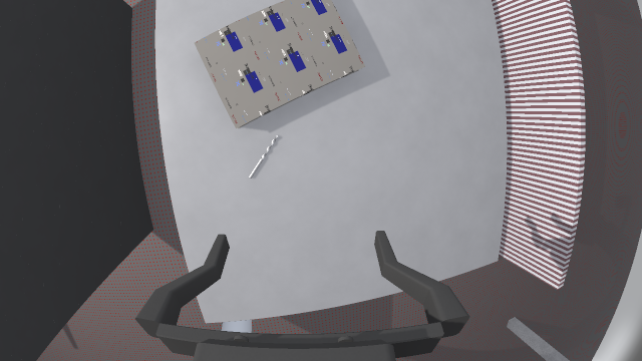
Roughly how far is the spot at (471, 86) from the book seen at (278, 56) in the actual scene? A rough figure will do. Tell me briefly.
Roughly 35 cm in a straight line.

From where this photo was taken, how far away is the book seen at (278, 56)? A rough figure will do. Tell me briefly.
That's 36 cm.

I need to know: is the spot at (471, 86) over 30 cm from the camera? True or false?
true

What's the distance from my viewpoint to the spot at (152, 239)? A rough figure will do. Tell me briefly.
That's 101 cm.

